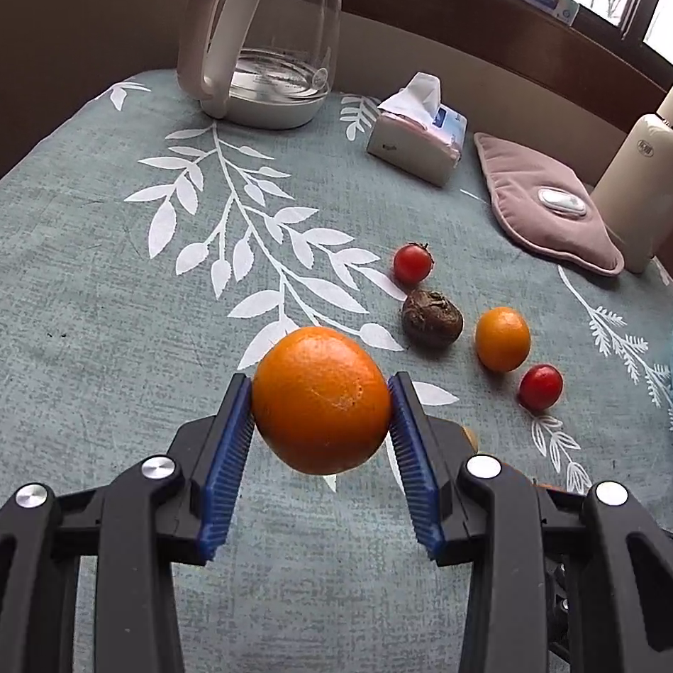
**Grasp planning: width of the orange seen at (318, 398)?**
36 millimetres.

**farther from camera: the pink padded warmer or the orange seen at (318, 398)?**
The pink padded warmer.

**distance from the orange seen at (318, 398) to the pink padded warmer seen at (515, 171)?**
455 millimetres.

